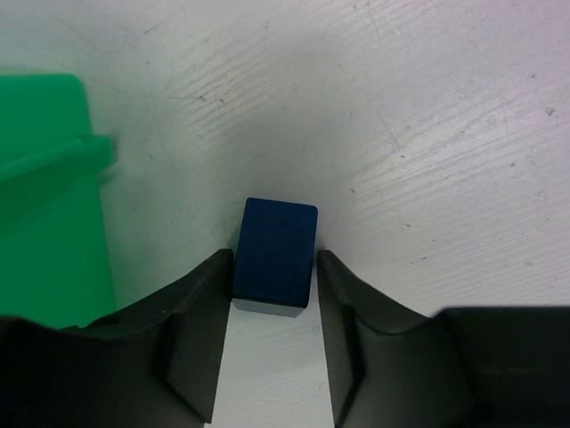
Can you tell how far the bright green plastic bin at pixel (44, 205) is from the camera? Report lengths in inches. About 4.1 in.
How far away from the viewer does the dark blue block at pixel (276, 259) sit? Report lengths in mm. About 135 mm.
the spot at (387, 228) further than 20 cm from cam No.
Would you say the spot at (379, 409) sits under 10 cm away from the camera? Yes.
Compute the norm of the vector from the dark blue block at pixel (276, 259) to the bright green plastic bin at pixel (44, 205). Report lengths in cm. About 7.8 cm.
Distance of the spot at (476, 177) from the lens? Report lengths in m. About 0.134 m.
